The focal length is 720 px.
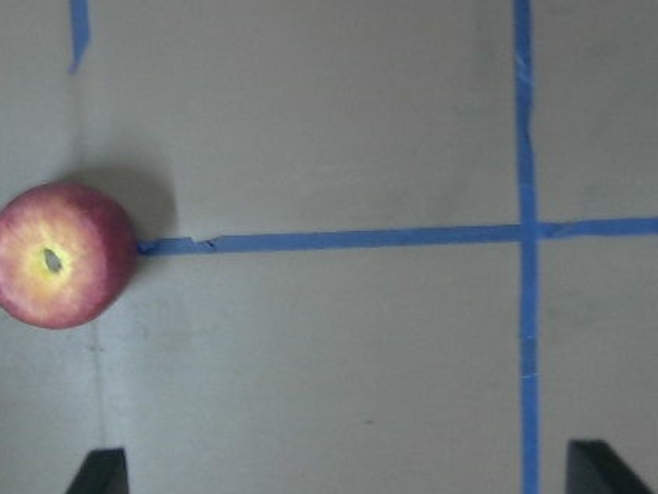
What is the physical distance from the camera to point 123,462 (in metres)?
0.140

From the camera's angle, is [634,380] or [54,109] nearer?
[54,109]

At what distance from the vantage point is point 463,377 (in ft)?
1.192

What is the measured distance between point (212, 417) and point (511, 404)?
0.148 meters

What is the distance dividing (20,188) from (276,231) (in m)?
0.125

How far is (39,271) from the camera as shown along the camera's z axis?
30.7cm

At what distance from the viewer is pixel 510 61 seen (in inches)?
13.16

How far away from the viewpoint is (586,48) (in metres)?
0.334

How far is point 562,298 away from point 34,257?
9.68 inches

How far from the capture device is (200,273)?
1.146 ft

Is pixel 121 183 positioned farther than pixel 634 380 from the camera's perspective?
No

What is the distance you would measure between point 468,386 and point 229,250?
13.5 centimetres

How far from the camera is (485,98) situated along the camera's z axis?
33.7cm

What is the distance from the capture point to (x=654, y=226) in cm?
35.2

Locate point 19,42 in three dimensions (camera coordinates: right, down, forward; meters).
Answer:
(-0.145, -0.096, 0.325)

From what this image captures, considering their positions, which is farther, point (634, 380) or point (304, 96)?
point (634, 380)

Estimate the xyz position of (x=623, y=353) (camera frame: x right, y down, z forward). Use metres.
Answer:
(0.143, 0.052, 0.363)

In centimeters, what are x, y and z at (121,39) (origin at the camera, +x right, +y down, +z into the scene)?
(-9.7, -9.7, 32.7)

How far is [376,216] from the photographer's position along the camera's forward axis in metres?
0.346

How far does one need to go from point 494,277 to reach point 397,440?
9.5cm

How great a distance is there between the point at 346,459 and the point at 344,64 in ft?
0.640
